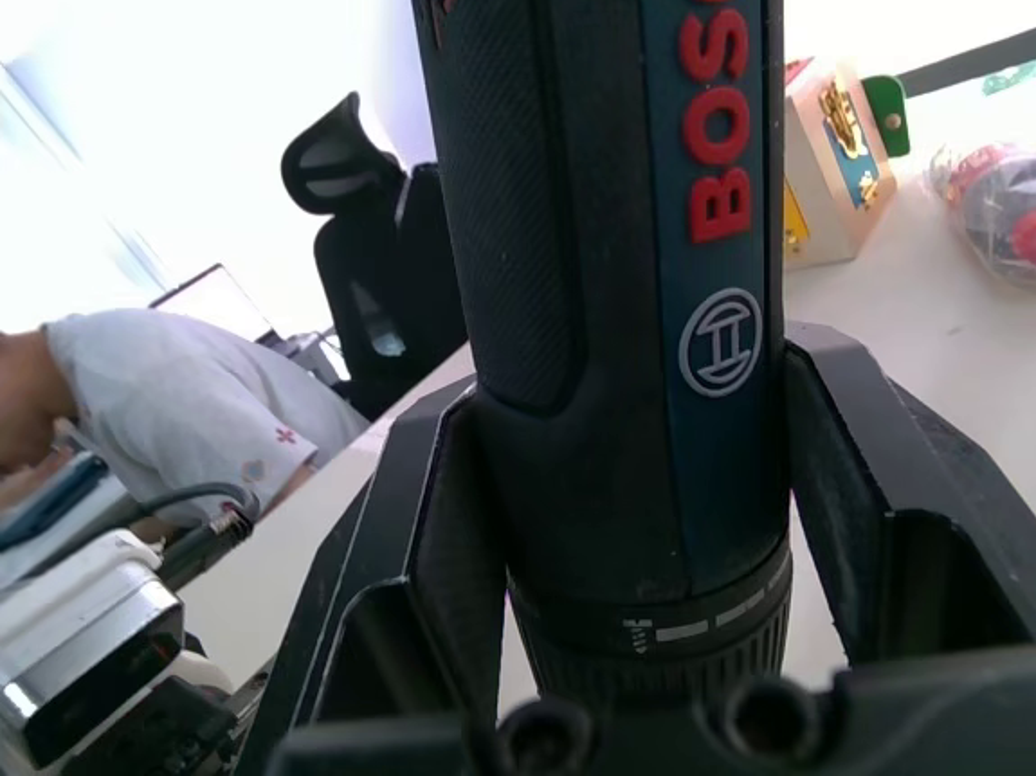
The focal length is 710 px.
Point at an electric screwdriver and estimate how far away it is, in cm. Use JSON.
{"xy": [602, 45], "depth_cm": 5.9}
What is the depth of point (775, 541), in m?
0.084
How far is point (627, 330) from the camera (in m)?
0.067
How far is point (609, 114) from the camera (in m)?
0.061
